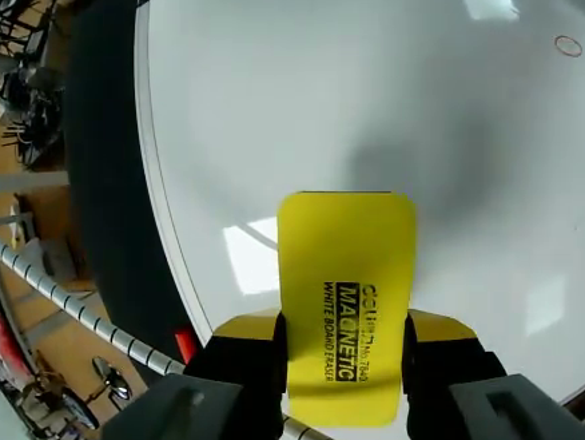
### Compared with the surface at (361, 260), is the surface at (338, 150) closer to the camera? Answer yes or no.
no

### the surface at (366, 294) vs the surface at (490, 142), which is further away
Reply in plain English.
The more distant is the surface at (490, 142).

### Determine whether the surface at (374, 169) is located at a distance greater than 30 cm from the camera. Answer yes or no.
no

